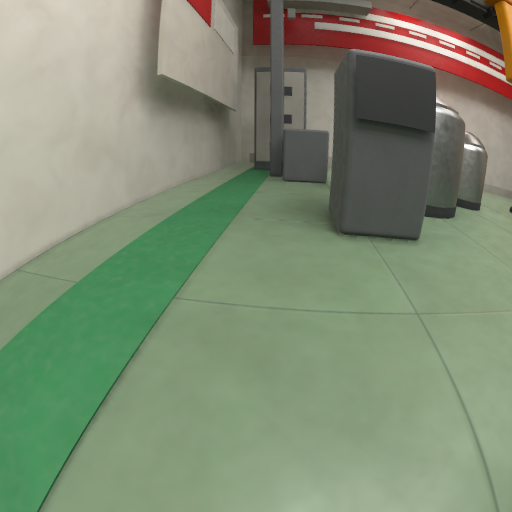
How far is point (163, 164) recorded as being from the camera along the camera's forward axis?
222.1 centimetres

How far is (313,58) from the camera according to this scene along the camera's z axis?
445.4 cm

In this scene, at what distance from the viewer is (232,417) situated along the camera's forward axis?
14.67 inches

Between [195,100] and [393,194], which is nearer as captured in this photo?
[393,194]

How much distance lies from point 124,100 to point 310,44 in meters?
4.537

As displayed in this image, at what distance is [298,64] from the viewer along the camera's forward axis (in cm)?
457.3

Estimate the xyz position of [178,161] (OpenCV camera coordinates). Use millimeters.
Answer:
(-835, -1018, 2531)

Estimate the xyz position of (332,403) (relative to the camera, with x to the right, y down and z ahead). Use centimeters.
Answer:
(13.8, 26.6, 39.3)

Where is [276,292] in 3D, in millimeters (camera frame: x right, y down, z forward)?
(60, 106, 735)

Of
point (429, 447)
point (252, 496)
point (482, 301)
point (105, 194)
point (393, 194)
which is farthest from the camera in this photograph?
point (105, 194)

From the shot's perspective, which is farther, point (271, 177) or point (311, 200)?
point (271, 177)

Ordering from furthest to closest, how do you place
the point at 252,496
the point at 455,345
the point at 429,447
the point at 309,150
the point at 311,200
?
the point at 309,150 > the point at 311,200 > the point at 455,345 > the point at 429,447 > the point at 252,496

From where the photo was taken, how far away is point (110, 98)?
130.5cm

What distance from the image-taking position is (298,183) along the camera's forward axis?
2644 millimetres

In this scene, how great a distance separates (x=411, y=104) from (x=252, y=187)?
1.658m

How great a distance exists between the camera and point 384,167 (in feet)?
3.283

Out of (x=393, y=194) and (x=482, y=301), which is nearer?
(x=482, y=301)

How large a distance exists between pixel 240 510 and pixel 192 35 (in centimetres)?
291.1

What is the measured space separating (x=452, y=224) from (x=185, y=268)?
1807mm

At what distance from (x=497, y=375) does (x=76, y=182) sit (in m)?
1.952

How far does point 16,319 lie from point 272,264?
906 mm

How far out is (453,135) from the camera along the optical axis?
132.6 cm

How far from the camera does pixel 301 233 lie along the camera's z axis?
1194 millimetres
